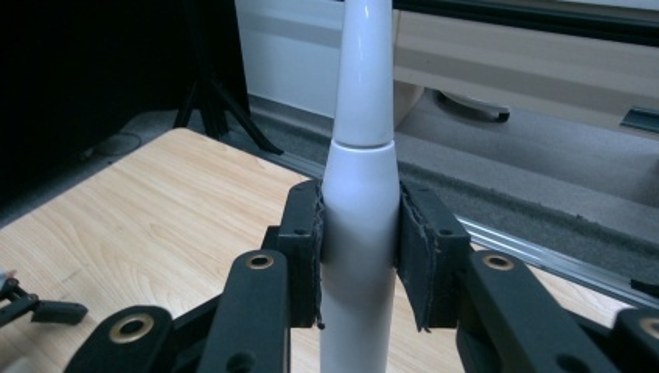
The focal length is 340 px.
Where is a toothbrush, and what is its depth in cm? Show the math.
Location: (361, 233)
Edge pixels: (322, 185), (398, 187)
Size in the image = √((398 − 322)² + (187 − 185)²) = 76 px
Actual size ≈ 2.0 cm
Depth = focal length × actual size / size in the image = 340 × 2.0 / 76 = 8.9 cm
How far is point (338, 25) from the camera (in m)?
1.332
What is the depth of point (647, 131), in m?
1.028
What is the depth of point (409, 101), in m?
1.697
